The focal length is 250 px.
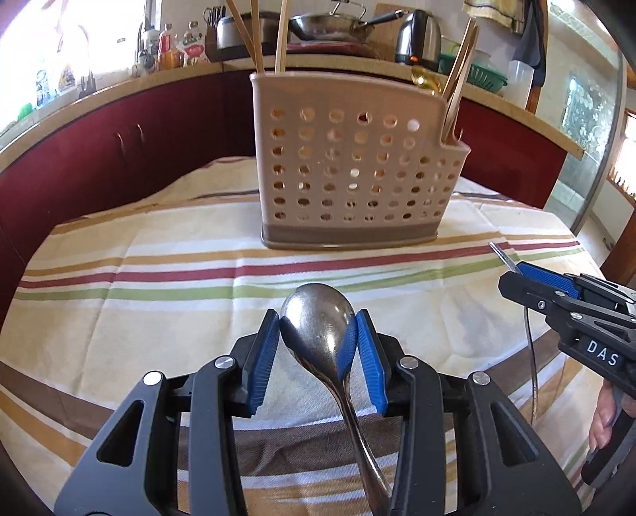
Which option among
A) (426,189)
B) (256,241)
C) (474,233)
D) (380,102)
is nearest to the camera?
(380,102)

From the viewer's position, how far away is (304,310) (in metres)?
0.121

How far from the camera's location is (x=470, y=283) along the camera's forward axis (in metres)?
0.202

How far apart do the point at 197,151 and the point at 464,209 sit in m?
0.770

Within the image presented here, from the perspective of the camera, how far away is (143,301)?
16.4cm

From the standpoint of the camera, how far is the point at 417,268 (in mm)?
212

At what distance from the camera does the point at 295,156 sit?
163mm

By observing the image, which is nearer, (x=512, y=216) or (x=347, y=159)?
(x=347, y=159)

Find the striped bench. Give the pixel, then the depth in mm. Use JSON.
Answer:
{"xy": [119, 302], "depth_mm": 159}

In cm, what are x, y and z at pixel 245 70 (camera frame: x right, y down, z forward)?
(-23.2, -59.3, 59.0)

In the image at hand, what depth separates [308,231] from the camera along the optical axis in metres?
0.212

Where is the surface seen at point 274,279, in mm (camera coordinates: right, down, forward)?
(-35, 19, 194)

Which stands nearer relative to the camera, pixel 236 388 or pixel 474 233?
pixel 236 388

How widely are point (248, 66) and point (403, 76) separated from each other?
18.61 inches

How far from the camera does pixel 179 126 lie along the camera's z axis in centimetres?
57.1

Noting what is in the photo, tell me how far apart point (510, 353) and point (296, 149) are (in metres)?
0.237

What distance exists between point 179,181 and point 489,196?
0.566 m

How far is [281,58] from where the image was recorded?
5.94 inches
